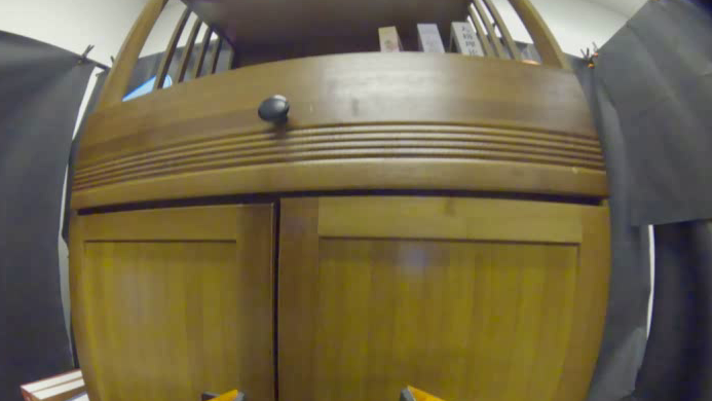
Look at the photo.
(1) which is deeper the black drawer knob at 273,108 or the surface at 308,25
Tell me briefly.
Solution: The surface at 308,25, I'd say.
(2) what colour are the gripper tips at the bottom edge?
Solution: orange and black
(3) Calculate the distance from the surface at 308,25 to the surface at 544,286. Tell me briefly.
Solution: Straight line: 0.779 metres.
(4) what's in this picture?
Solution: A wooden cabinet seen up close, with panelled doors below, a grooved section with a round knob above them, and an open slatted area on top holding a few boxes or books.
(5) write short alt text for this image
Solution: Wide-angle close-up of a wooden cabinet with dark sheets hanging on both sides.
